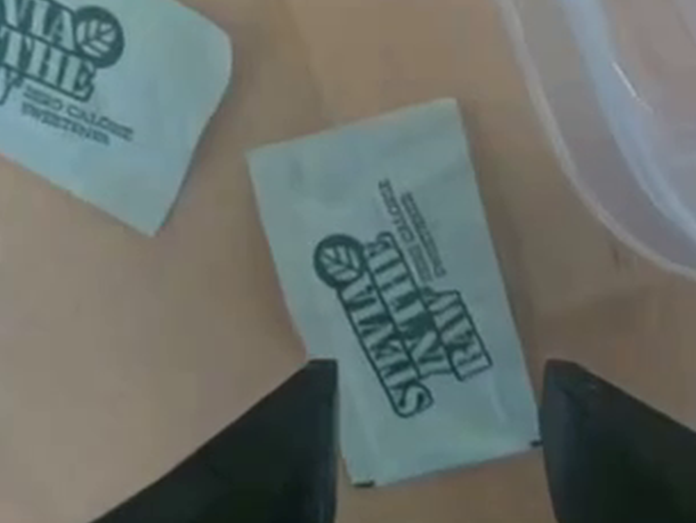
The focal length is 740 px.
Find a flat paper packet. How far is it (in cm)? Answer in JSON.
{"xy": [400, 291], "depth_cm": 11.8}
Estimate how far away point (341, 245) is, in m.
0.12
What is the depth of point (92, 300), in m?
0.12
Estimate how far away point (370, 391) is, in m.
0.12
